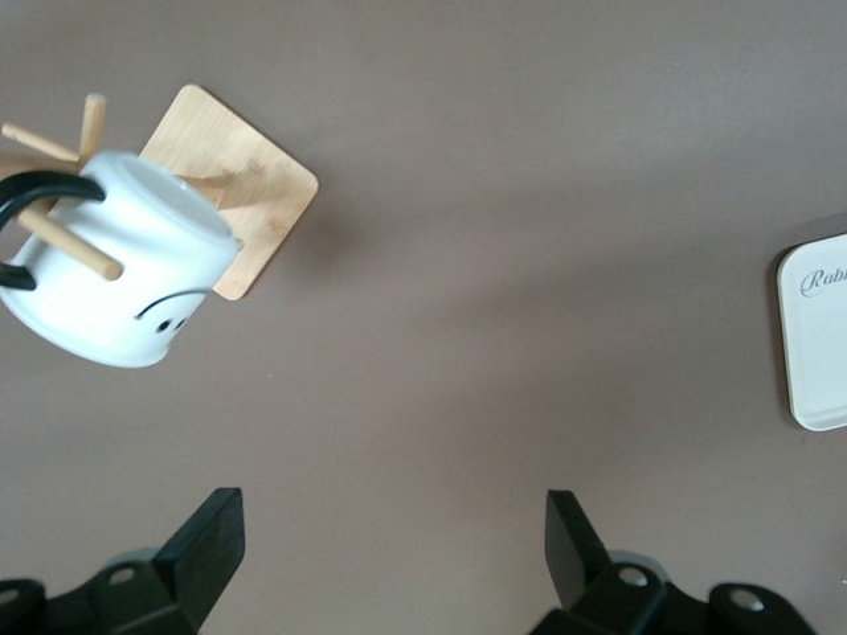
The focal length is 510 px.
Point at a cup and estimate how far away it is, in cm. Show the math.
Position in the image: (125, 204)
Edge pixels: (36, 333), (157, 165)
Size in the image = sqrt((157 - 36)^2 + (333 - 165)^2) = 207 px
True size: about 10.0 cm
Depth = focal length * true size / size in the image = 510 * 10.0 / 207 = 24.6 cm
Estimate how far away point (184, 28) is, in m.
0.497
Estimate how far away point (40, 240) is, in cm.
24.1
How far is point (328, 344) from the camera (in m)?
0.567
